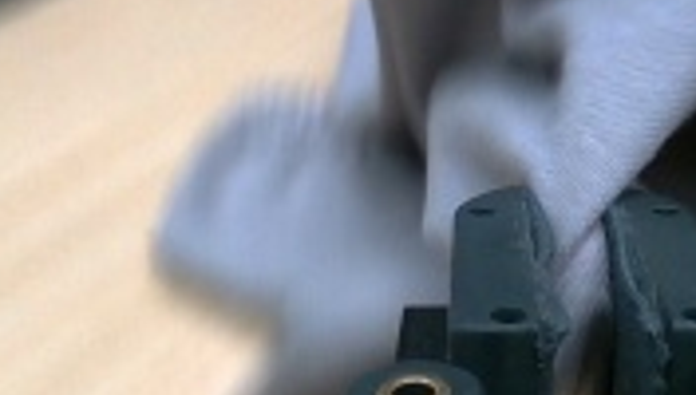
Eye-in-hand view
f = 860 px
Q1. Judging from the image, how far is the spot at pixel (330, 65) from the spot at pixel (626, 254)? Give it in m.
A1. 0.280

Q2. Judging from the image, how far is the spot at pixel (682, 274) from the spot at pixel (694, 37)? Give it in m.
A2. 0.040

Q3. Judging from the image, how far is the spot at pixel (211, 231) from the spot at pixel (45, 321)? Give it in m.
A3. 0.057

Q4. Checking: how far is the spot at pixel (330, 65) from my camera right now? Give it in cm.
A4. 36.5

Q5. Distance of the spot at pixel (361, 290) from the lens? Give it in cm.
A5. 25.4

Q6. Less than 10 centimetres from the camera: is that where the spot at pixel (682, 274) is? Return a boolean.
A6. true

